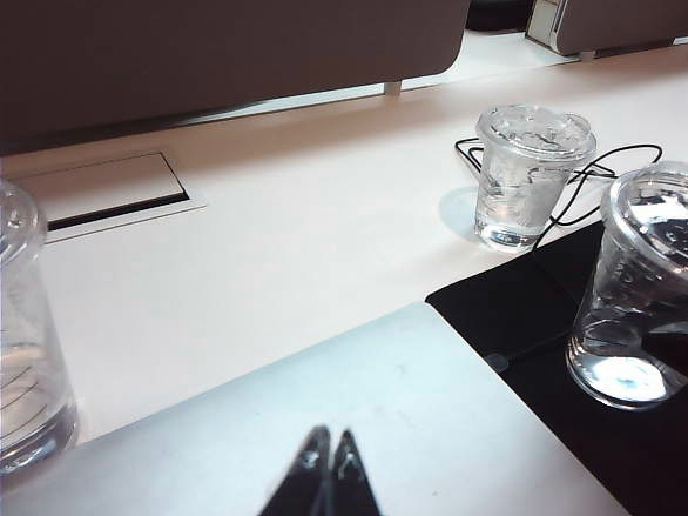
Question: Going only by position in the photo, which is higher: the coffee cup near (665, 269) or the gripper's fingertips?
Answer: In the photo, the coffee cup near (665, 269) appears higher than the gripper's fingertips.

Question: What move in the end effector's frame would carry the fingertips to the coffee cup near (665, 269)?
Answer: Shift 5.4 inches right, 2.2 inches down and 5.7 inches forward.

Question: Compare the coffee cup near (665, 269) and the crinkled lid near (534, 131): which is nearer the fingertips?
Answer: The answer is the coffee cup.

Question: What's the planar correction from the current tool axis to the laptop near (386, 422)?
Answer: In the tool frame, pointing the fingers straight at the laptop near (386, 422) calls for a shift of 0.3 inches right and 6.5 inches down.

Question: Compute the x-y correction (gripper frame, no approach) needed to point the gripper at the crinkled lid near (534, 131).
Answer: You'd move 5.0 inches right and 2.2 inches down.

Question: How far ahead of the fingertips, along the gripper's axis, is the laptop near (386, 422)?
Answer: Close to 6.0 inches.

